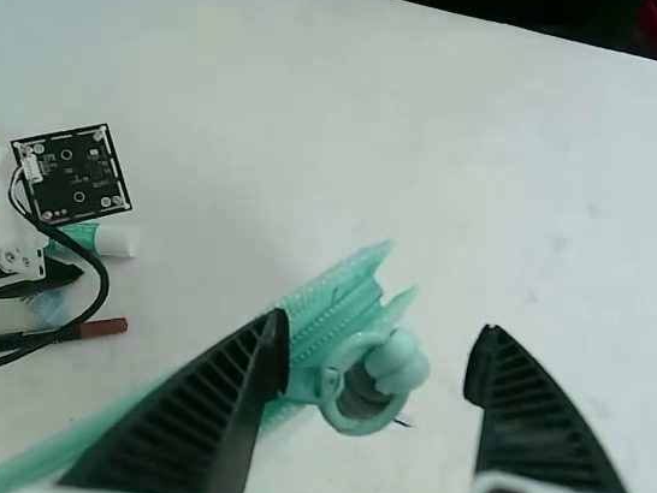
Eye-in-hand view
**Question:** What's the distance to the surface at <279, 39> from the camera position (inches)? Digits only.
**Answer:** 14

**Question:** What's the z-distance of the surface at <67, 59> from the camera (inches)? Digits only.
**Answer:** 14

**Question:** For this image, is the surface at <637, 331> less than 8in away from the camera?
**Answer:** no

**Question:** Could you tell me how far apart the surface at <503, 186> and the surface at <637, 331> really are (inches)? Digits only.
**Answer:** 4

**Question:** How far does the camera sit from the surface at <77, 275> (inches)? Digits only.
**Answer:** 12

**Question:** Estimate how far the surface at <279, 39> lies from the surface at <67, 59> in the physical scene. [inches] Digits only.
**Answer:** 5

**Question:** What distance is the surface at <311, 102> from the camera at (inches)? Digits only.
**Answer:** 13

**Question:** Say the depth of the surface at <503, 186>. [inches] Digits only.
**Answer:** 13

